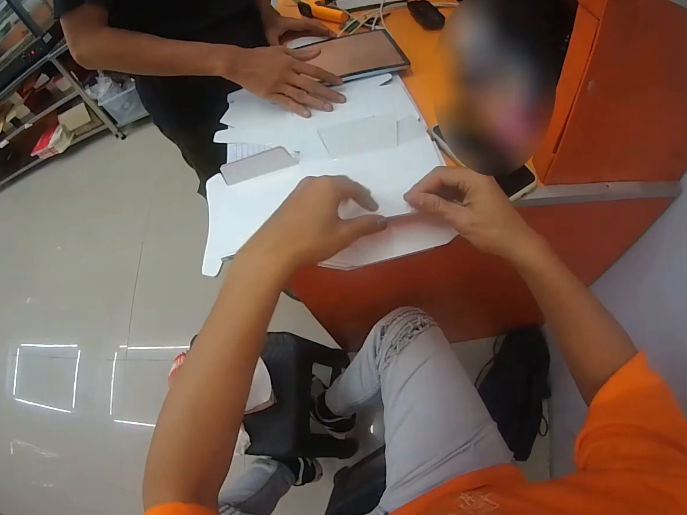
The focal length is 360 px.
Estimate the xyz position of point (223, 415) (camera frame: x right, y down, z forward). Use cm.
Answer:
(-9.6, 12.9, 26.0)

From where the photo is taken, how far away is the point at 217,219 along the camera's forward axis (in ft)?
1.534

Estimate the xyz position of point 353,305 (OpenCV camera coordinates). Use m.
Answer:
(0.038, 0.173, 1.286)

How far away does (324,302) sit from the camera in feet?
4.321

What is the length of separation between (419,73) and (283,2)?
0.482m

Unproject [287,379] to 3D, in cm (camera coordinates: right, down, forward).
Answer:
(-11.5, 25.9, 72.2)

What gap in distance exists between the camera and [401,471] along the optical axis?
0.523 meters

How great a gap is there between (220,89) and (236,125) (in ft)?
0.253

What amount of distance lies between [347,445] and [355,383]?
0.312 metres

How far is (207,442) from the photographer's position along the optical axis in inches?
9.74

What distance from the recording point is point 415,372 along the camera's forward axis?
1.871 feet

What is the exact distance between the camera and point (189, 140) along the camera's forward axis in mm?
605

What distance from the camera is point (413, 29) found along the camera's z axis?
1.969 feet

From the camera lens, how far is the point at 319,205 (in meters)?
0.318

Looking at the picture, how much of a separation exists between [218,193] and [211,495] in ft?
1.276

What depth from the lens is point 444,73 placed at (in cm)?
55.0
